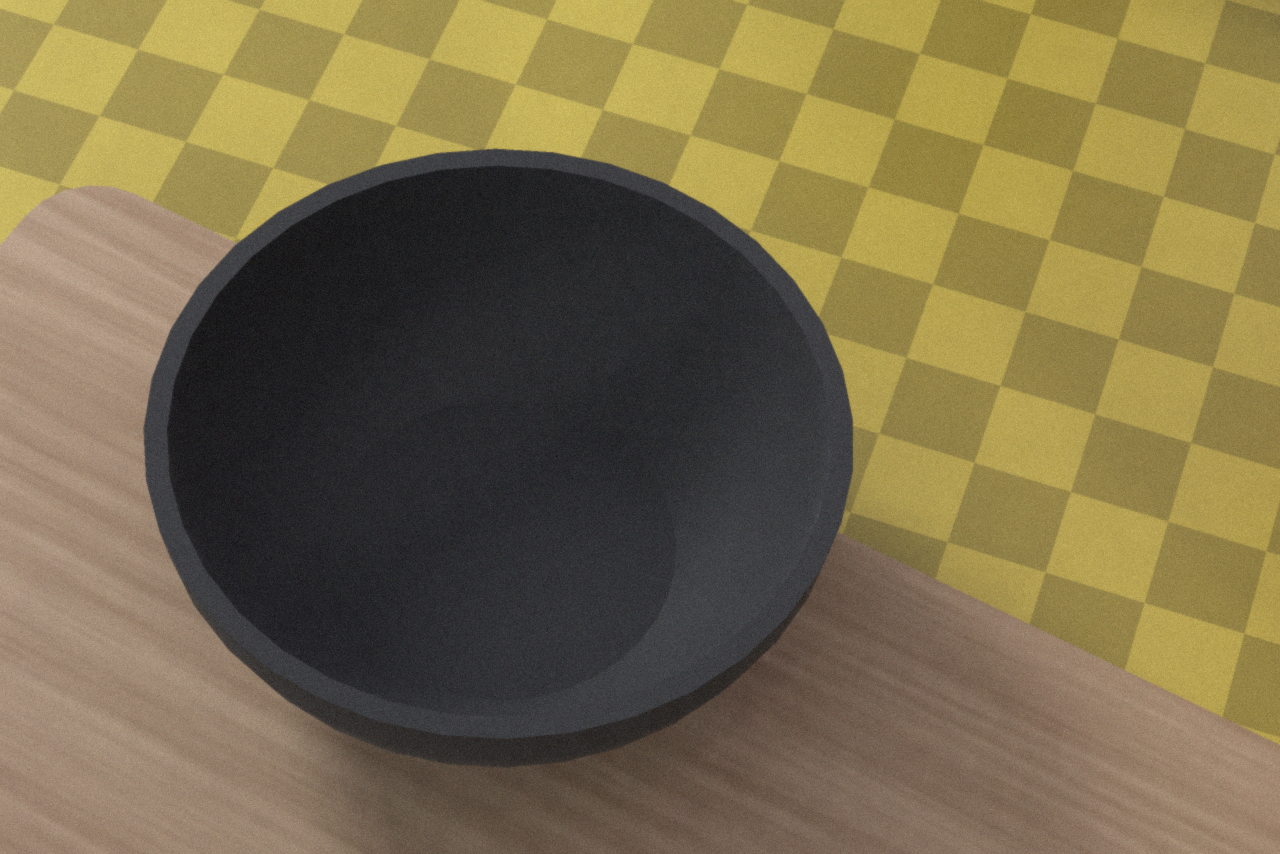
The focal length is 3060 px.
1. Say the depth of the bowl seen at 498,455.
43.0 cm
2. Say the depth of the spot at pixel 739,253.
41.4 cm
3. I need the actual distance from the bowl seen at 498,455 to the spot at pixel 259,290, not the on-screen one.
4.1 cm
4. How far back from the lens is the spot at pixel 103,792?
40.2 cm
